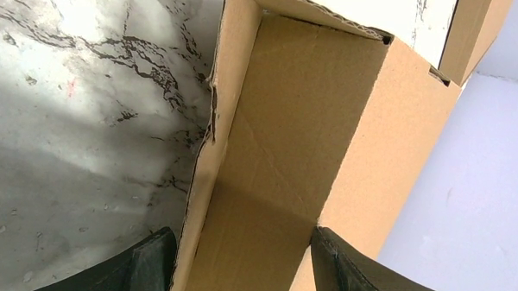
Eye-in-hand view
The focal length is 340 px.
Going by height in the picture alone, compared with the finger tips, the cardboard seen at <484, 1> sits higher.
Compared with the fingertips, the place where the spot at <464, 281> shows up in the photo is lower.
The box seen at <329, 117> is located 6.1 cm from the end effector's fingertips.
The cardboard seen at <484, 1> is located 38.0 cm from the end effector's fingertips.
